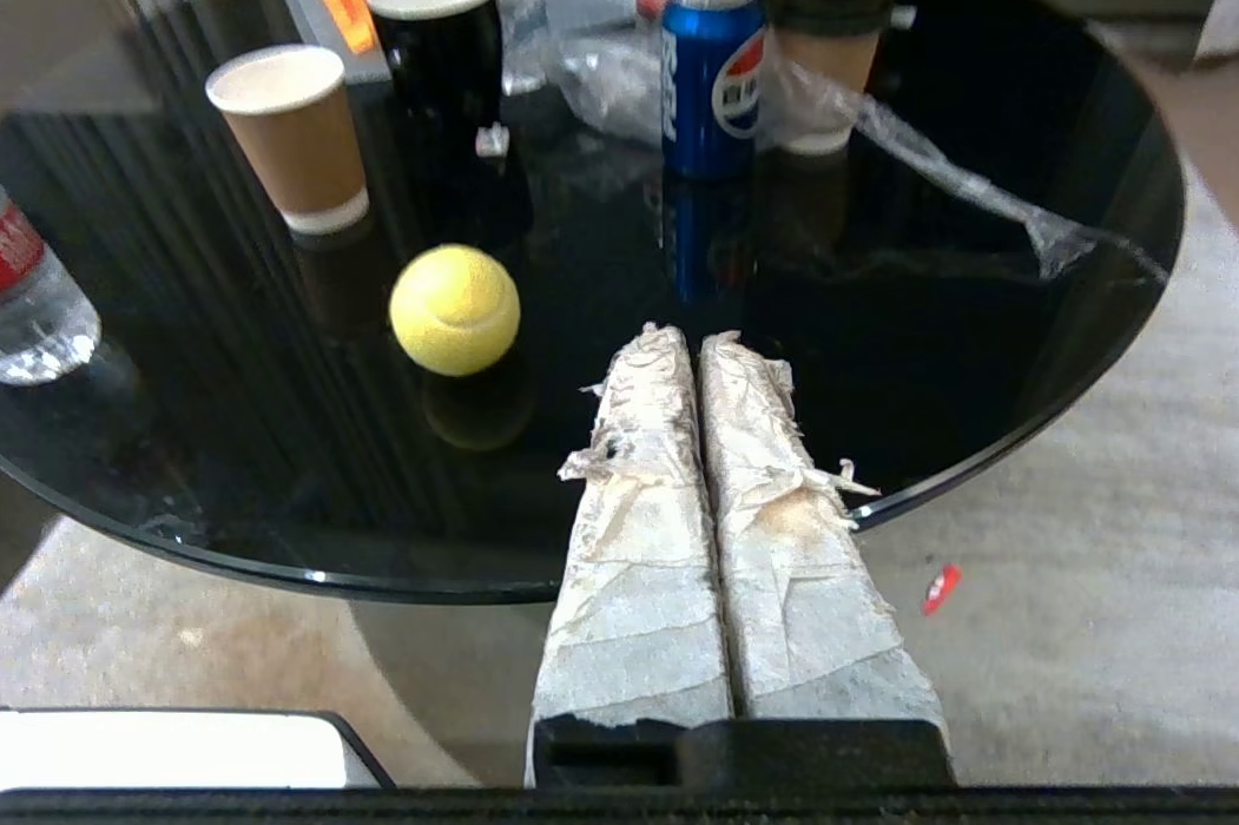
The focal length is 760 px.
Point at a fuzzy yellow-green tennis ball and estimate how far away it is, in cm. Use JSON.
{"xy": [453, 304], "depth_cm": 37.1}
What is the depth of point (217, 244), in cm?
50.7
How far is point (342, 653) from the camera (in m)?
0.76
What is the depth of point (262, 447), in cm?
38.6
